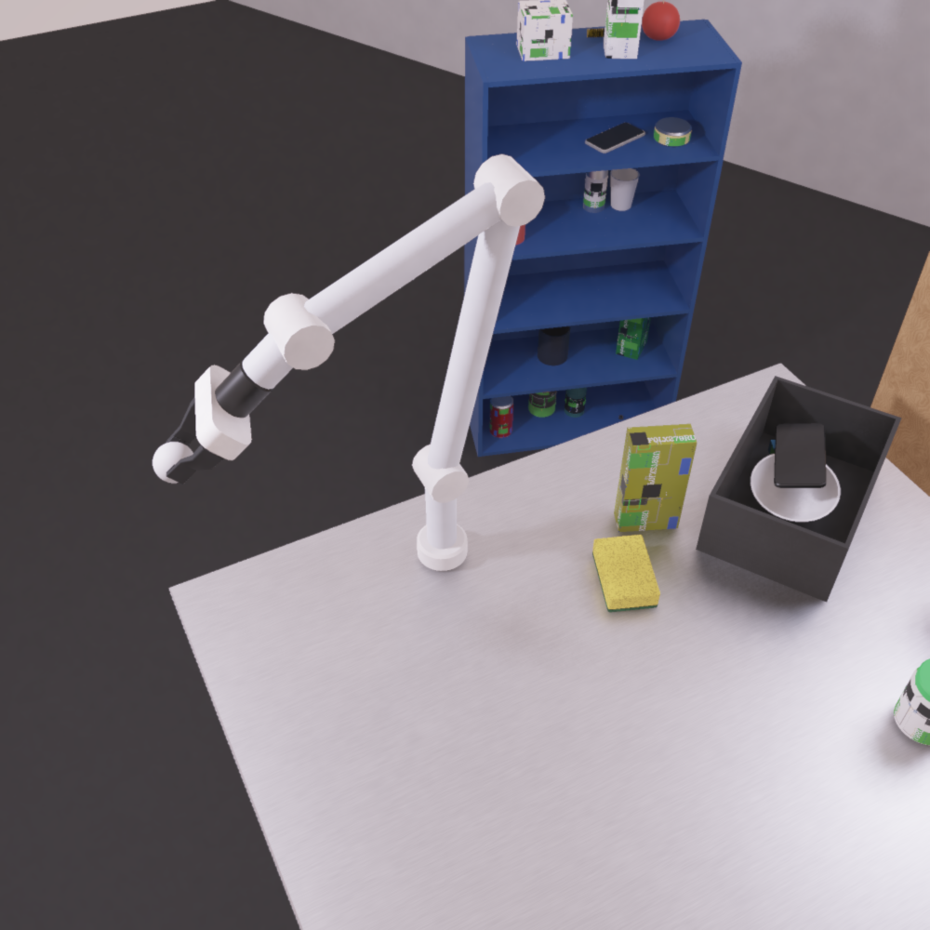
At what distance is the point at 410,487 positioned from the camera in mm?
2892

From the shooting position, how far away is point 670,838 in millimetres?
1255

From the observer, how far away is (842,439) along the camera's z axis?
1.67 metres

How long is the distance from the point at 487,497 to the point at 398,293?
2.00 metres

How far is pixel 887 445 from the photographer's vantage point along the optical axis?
1.55m

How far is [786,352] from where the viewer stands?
330.2 centimetres

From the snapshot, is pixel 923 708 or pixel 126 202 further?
pixel 126 202

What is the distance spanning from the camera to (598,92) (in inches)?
97.91

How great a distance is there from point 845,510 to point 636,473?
370 mm

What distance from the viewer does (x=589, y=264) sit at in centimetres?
284.2

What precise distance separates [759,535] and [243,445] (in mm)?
758

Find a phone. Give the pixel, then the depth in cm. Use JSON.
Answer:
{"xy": [800, 456], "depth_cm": 157.6}

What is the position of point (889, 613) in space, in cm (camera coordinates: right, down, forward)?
(60.6, 21.2, 148.8)

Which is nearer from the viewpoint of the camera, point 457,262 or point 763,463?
point 763,463

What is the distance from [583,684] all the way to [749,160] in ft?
10.49

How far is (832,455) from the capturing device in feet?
5.58

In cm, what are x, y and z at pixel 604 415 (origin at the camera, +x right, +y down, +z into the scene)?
(41.4, -14.7, 308.2)

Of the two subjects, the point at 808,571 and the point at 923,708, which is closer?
the point at 923,708
